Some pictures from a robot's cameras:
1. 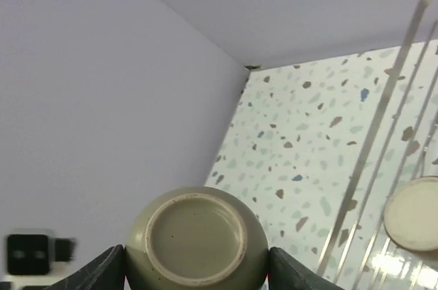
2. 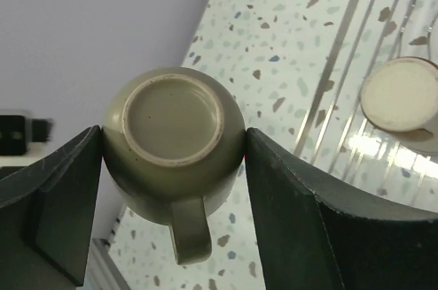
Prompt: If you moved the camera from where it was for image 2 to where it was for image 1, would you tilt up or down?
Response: Up.

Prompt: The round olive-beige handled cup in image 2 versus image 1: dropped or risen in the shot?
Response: Risen.

